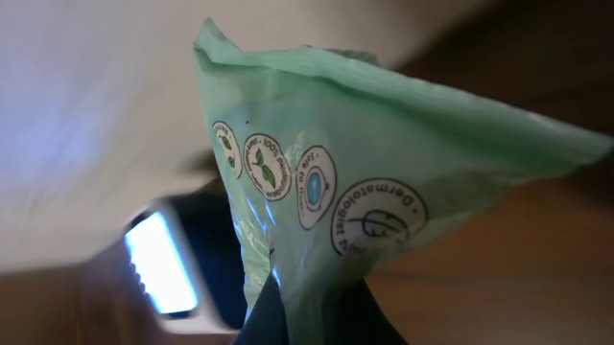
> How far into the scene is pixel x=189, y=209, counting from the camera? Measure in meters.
0.234 m
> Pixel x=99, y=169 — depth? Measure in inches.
10.5 in
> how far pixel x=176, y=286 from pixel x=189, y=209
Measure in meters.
0.055 m
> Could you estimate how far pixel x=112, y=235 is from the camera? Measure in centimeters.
57.4 cm
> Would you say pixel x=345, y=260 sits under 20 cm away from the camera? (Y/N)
Y
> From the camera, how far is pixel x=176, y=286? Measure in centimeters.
22.1 cm
